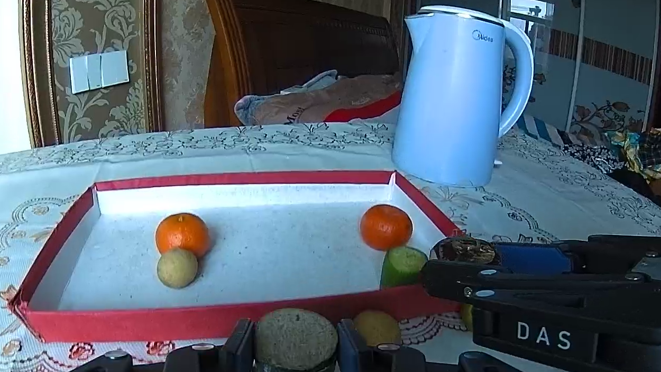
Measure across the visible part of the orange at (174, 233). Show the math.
Physical size ≈ 4.2 cm
Opposite edges: (155, 232), (209, 236)
Apparent size = √((209 - 155)² + (236 - 232)²) = 54 px
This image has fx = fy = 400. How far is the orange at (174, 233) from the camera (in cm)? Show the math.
Distance from the camera = focal length · physical size / apparent size = 400 · 4.2 / 54 = 31.1 cm
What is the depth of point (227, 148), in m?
0.569
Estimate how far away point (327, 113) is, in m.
1.179
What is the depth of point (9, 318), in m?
0.231
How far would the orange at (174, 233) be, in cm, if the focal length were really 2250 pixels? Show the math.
Distance from the camera = focal length · physical size / apparent size = 2250 · 4.2 / 54 = 175.0 cm
